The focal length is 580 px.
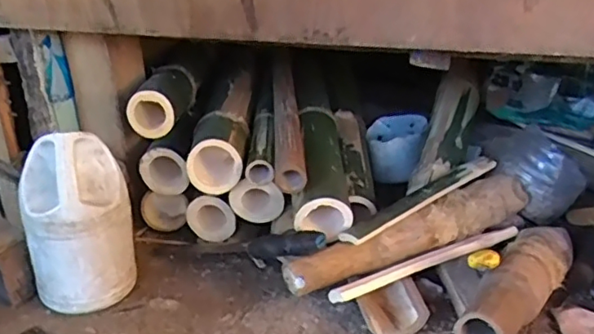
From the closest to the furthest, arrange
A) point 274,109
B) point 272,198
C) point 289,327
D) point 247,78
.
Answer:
point 289,327 < point 272,198 < point 274,109 < point 247,78

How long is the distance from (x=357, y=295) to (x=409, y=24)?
0.381 m

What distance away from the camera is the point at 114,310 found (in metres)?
0.924

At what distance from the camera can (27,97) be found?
3.399 ft

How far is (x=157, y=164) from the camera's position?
1.022 metres

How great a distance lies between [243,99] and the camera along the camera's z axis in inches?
45.43

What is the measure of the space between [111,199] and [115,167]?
0.160 ft

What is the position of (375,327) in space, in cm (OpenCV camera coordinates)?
(11.1, 22.6, 81.5)

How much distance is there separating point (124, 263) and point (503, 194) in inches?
25.45

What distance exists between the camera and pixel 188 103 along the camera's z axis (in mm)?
1119

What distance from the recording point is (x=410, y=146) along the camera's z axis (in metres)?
1.208

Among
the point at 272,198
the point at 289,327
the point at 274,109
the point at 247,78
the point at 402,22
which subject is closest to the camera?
the point at 402,22

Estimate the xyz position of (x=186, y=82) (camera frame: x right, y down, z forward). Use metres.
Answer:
(-0.212, -0.163, 1.109)

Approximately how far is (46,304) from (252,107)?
525 mm

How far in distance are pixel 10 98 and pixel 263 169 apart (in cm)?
52.0

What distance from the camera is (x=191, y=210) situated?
1.047 metres

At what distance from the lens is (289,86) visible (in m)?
1.200

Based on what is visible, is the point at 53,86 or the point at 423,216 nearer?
the point at 423,216

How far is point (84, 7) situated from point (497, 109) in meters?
0.858

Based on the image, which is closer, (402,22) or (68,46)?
(402,22)

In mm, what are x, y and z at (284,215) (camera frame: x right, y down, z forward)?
(-22, 85, 1003)

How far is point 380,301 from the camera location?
34.84 inches

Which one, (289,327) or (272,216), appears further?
(272,216)
